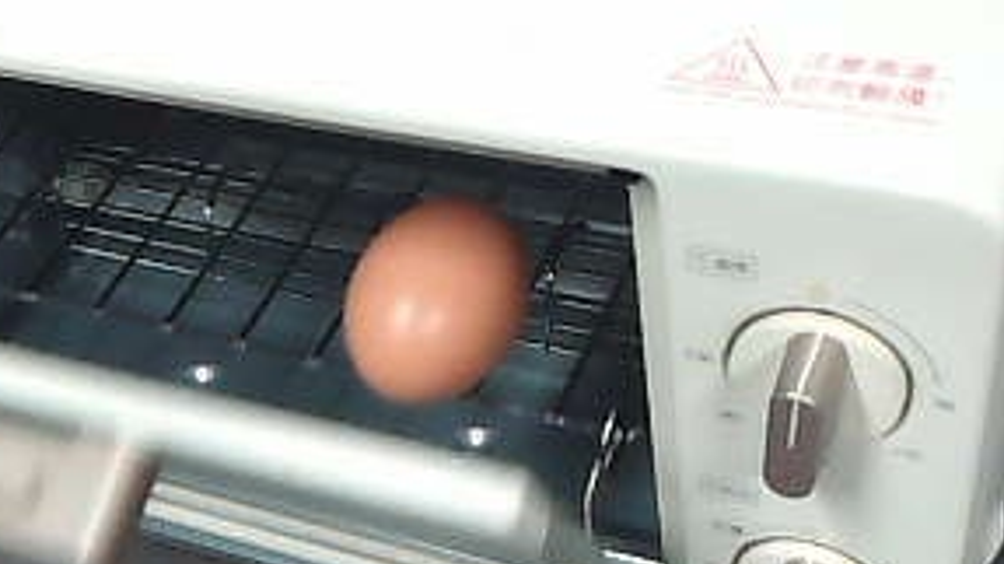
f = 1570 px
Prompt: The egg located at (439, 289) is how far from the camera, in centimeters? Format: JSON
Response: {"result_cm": 39.3}

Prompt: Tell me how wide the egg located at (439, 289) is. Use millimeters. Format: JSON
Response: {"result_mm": 54}

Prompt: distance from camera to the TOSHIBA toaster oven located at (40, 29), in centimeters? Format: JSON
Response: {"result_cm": 33.8}

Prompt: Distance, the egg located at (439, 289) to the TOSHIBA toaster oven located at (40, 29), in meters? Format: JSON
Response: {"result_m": 0.113}

